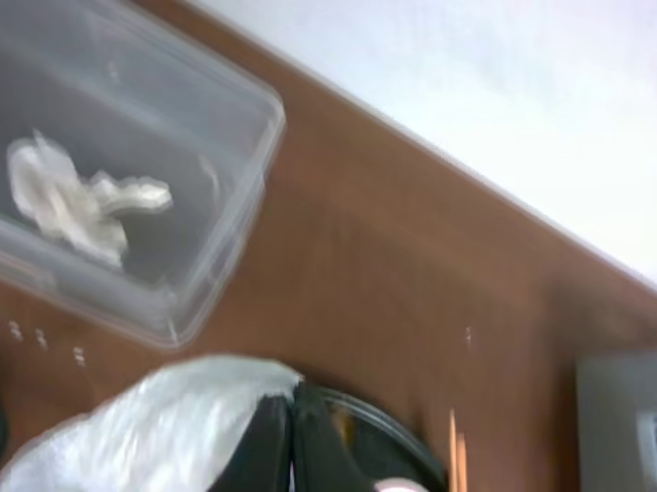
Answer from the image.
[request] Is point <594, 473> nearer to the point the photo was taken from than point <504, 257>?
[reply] Yes.
